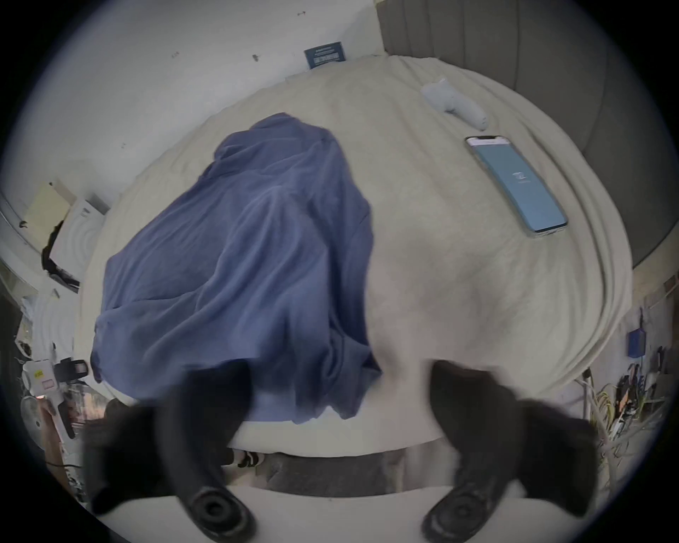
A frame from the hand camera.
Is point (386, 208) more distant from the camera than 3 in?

Yes

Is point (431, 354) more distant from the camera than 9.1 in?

No

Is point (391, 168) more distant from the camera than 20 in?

No

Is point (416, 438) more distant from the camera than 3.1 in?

Yes

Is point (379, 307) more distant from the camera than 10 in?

No

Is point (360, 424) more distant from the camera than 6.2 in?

No

